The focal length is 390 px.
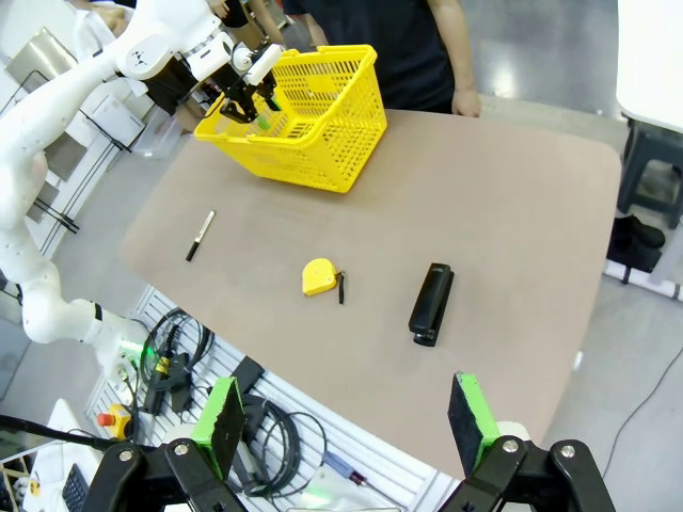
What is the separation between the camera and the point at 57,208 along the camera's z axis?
343.7 cm

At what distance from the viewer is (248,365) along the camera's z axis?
819 mm

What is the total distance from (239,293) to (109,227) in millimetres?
3051

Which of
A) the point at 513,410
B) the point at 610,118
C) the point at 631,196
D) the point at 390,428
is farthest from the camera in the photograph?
the point at 610,118

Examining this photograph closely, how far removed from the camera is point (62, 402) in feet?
3.333

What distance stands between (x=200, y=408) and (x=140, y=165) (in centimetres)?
326.8

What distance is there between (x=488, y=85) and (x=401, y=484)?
213.8 centimetres

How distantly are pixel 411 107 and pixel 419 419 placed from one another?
0.828 meters

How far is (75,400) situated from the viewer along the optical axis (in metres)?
2.223

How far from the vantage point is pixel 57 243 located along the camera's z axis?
3.564 metres

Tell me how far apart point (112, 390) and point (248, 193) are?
28.98 inches

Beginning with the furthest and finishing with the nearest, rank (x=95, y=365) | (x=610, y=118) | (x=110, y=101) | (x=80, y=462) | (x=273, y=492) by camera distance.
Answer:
(x=110, y=101), (x=95, y=365), (x=610, y=118), (x=80, y=462), (x=273, y=492)

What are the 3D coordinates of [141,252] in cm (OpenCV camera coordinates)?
(-56.1, -3.3, 97.9)

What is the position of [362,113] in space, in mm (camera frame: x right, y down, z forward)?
(38, -281, 683)

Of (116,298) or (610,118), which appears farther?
(116,298)

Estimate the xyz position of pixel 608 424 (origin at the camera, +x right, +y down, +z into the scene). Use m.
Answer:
(0.924, 0.554, 1.024)

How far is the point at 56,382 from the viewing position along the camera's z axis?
2.443 metres

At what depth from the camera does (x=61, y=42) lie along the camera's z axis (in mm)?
2690

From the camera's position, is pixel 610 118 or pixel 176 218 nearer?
pixel 176 218

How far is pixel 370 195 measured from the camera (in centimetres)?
71.6

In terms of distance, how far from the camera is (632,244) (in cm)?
117.1

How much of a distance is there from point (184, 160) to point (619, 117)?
2.029 metres

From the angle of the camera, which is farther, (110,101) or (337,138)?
(110,101)
